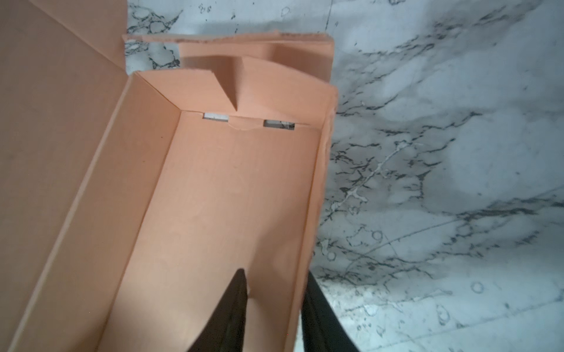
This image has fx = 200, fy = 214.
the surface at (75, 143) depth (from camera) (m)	0.09
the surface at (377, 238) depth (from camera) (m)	0.12
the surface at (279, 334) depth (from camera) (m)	0.10
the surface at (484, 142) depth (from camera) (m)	0.11
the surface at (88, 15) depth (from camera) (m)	0.09
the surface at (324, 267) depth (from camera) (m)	0.12
